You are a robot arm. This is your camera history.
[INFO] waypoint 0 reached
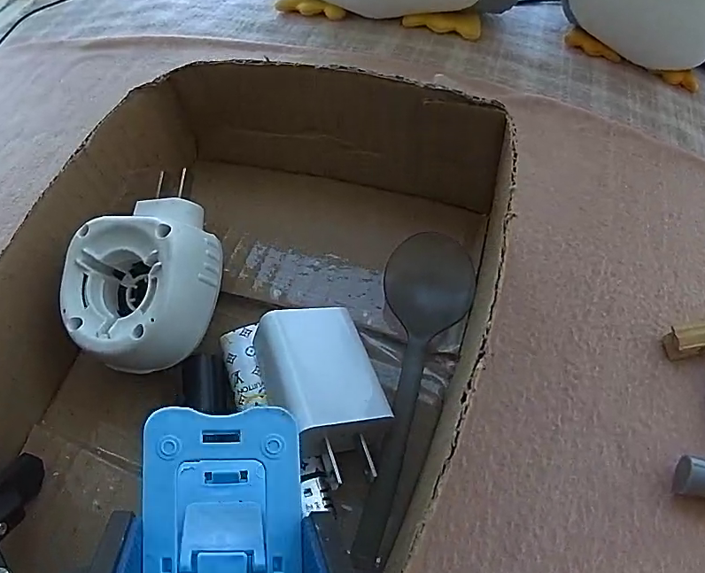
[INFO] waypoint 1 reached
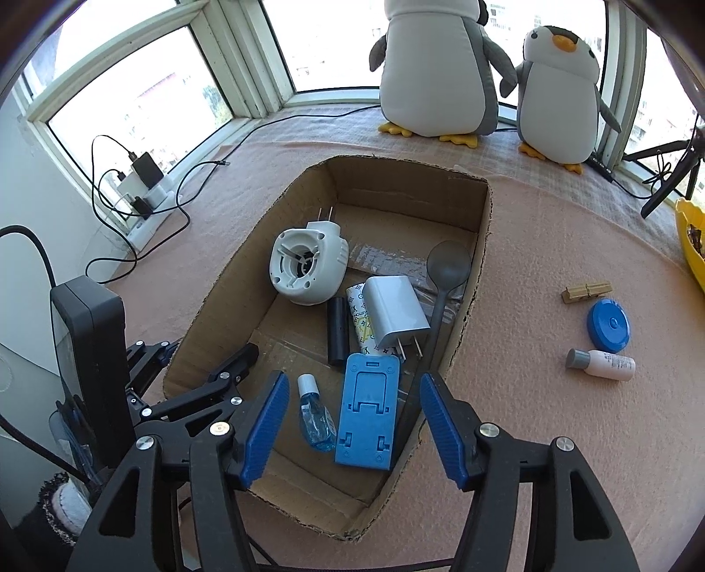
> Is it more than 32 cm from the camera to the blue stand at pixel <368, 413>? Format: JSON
{"answer": false}
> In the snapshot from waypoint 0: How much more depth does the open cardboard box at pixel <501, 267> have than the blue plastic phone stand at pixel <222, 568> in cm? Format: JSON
{"answer_cm": 5.4}
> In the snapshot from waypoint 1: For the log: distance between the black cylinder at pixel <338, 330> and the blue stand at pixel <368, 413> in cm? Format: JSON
{"answer_cm": 6.5}
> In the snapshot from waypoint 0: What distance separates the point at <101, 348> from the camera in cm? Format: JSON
{"answer_cm": 17.3}
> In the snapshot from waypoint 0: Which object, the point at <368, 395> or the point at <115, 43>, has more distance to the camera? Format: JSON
{"answer": "point at <115, 43>"}
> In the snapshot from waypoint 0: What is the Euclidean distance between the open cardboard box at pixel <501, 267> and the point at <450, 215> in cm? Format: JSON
{"answer_cm": 9.4}
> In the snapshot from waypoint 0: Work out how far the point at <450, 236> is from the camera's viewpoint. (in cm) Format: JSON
{"answer_cm": 24.1}
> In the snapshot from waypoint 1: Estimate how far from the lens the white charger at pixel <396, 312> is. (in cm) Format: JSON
{"answer_cm": 17.7}
